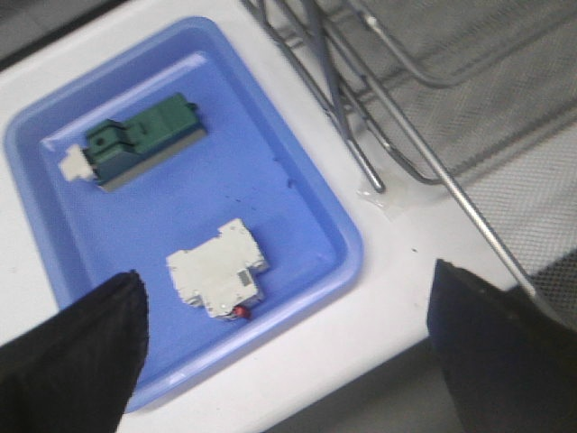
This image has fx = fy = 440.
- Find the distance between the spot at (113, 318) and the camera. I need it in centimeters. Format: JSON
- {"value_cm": 8.8}
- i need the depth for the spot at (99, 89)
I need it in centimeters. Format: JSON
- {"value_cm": 49.0}
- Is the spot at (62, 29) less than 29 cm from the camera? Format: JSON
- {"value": false}
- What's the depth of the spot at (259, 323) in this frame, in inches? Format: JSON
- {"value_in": 14.3}
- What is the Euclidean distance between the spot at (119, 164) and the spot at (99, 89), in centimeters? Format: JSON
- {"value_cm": 11.0}
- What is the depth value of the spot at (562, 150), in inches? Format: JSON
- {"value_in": 15.5}
